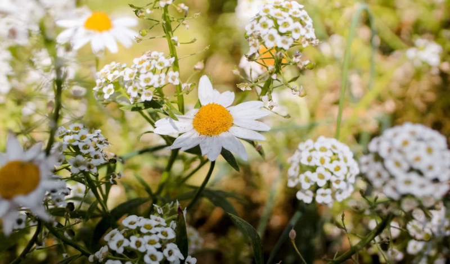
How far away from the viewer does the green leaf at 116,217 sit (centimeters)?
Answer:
19.0
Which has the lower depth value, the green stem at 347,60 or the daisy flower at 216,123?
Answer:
daisy flower
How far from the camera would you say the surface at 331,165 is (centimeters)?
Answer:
18.4
